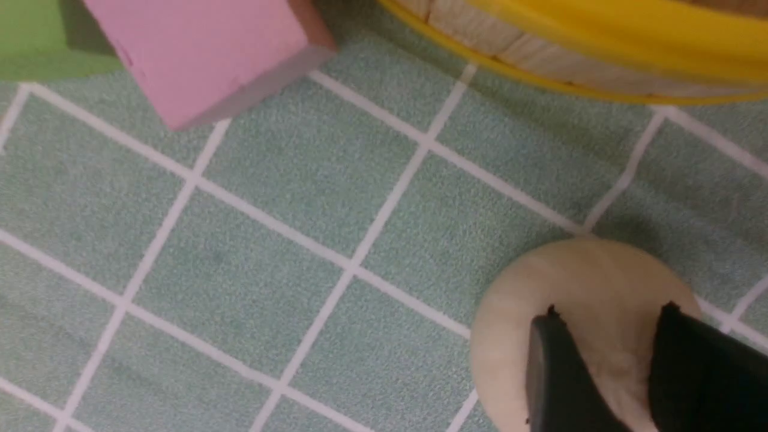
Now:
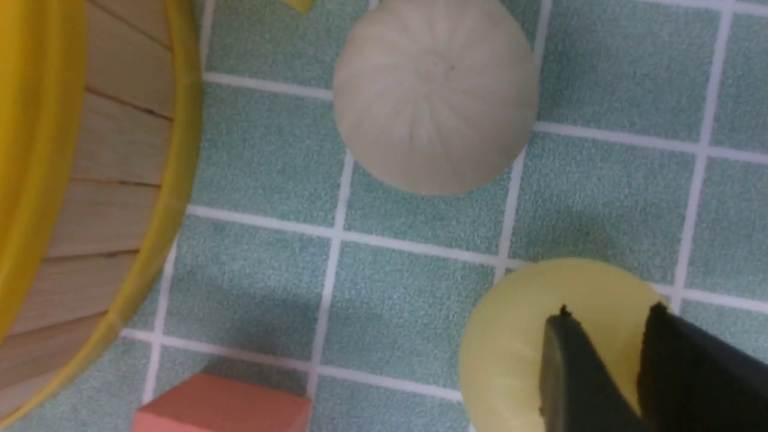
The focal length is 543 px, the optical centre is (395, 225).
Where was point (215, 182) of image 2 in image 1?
out of view
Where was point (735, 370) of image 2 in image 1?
on the gripper
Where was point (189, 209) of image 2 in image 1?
out of view
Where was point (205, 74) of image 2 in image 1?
out of view
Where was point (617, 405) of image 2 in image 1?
on the gripper
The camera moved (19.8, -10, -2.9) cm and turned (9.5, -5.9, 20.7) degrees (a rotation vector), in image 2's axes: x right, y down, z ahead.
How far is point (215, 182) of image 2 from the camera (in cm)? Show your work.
In image 1: out of view, so can't triangulate
Depth ≈ 16.9 cm
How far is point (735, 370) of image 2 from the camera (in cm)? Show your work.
In image 1: it moves with the camera, so can't triangulate
Depth ≈ 8.7 cm
